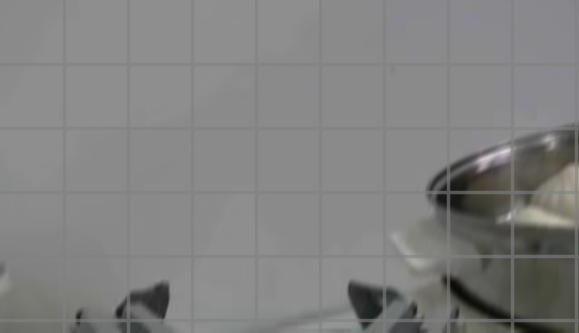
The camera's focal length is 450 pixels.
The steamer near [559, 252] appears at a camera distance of 0.26 m.
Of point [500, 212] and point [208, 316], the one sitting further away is point [208, 316].
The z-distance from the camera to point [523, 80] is 0.65 m.
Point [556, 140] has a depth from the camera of 0.48 m.
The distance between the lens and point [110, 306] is 0.66 m.
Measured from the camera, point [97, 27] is 0.60 m away.
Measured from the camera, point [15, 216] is 0.63 m away.
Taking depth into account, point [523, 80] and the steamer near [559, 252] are 0.46 m apart.
